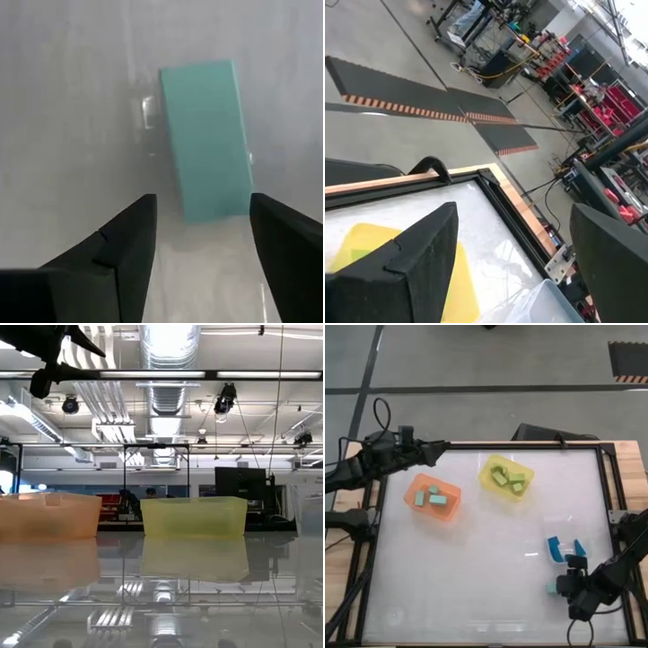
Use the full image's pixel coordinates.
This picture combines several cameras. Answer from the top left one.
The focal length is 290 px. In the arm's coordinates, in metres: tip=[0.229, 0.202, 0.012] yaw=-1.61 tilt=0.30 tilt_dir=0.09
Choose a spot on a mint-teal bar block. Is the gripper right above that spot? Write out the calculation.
Mint-teal bar block: pixel (203, 139)
Going straight down, the gripper lands at: (211, 207)
Error right in the picture ≈ -0.003 m
Error up in the picture ≈ 0.026 m
Picture right, in the arm's axes = (cos(yaw), sin(yaw)) = (cos(-1.61), sin(-1.61)) = (-0.039, -0.999)
Picture up, in the arm's axes = (-sin(yaw), cos(yaw)) = (0.999, -0.039)
Move = error right * picture right + error up * picture up = -0.003 * (-0.039, -0.999) + 0.026 * (0.999, -0.039) = (0.026, 0.002) m
Target = tip + move = (0.229, 0.202) + (0.026, 0.002) = (0.255, 0.204) m
Distance to move = sqrt(0.026^2 + 0.002^2) = 0.026 m
Lined up (within 0.02 m)? 0.026 >= 0.02, so no
